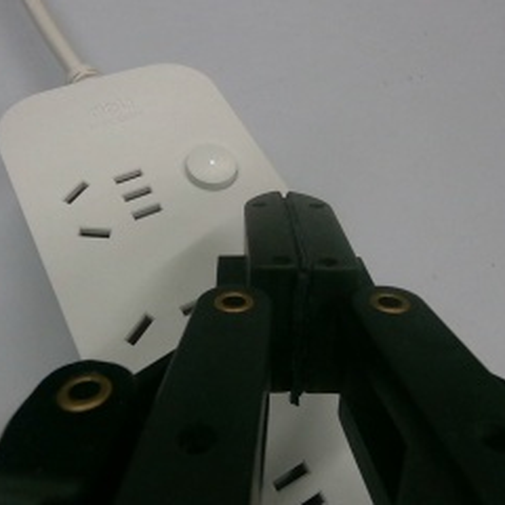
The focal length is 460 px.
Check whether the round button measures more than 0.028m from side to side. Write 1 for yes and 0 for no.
0

